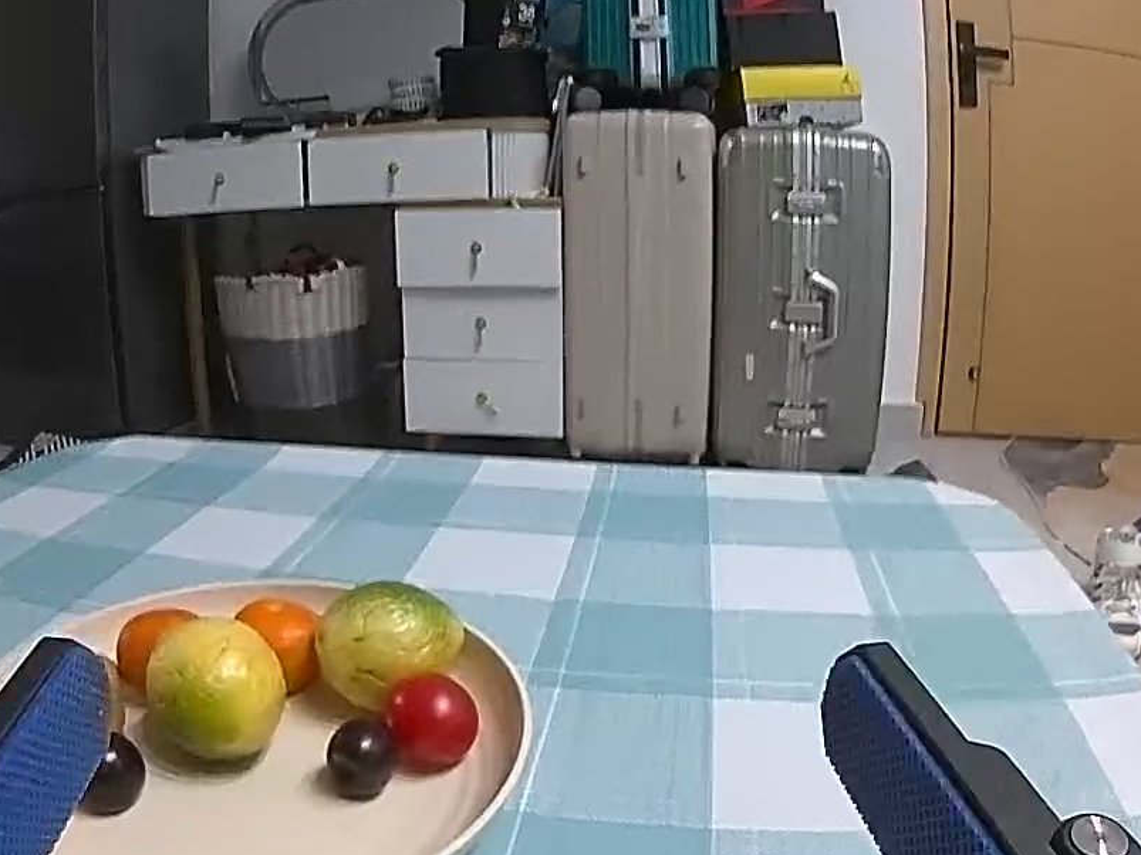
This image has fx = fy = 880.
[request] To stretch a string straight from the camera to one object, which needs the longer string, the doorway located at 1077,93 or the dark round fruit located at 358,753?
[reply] The doorway.
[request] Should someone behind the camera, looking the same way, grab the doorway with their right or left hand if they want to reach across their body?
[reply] Left.
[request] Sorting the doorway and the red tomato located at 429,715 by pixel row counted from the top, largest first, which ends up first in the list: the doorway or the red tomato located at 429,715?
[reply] The red tomato.
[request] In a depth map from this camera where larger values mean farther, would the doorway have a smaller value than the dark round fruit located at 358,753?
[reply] No.
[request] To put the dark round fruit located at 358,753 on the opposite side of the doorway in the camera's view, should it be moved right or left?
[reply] Right.
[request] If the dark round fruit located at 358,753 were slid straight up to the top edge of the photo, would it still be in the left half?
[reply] Yes.
